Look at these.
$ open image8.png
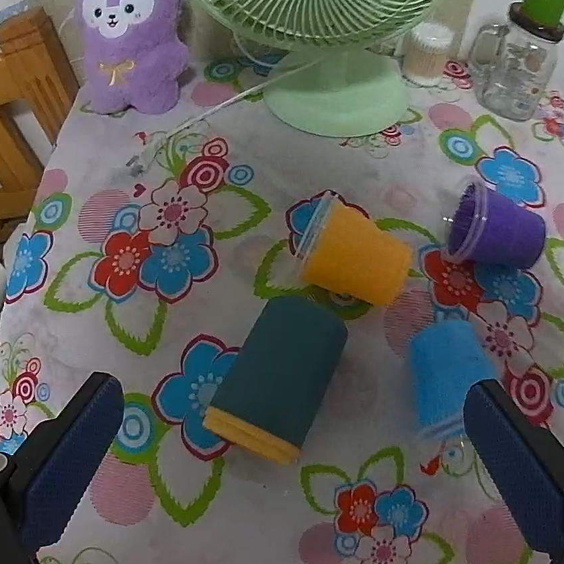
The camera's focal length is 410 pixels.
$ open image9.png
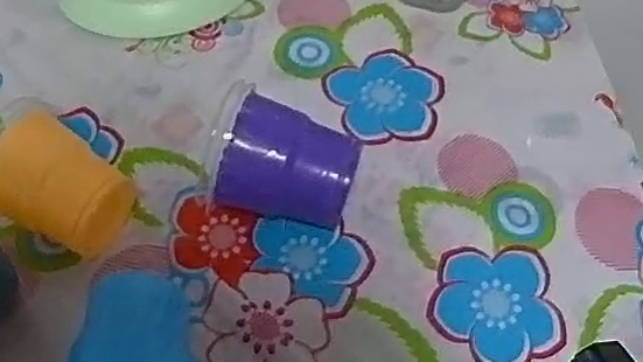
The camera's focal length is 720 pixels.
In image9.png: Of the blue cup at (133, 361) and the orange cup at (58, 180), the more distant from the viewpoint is the orange cup.
